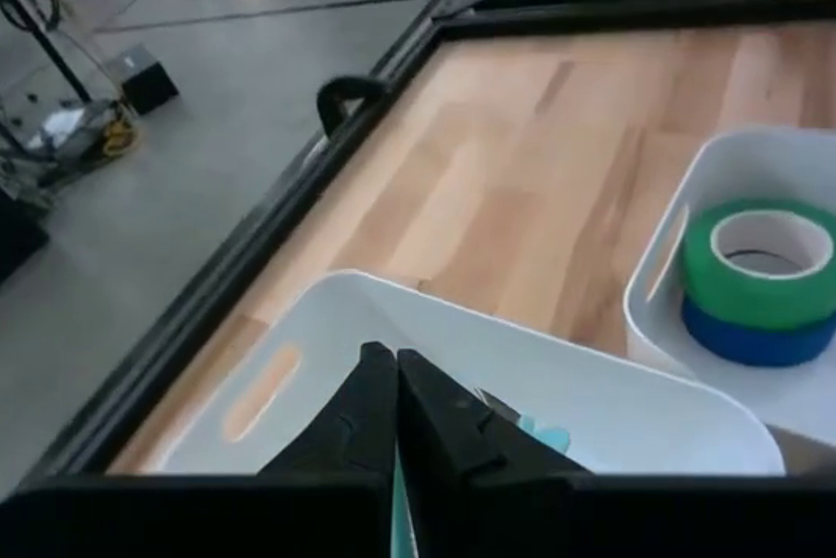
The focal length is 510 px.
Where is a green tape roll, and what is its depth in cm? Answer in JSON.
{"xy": [761, 260], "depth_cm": 22.9}
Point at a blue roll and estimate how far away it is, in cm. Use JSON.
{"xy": [755, 347], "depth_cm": 23.4}
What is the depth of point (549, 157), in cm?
37.8
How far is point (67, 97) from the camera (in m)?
2.57
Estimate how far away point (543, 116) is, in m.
0.41
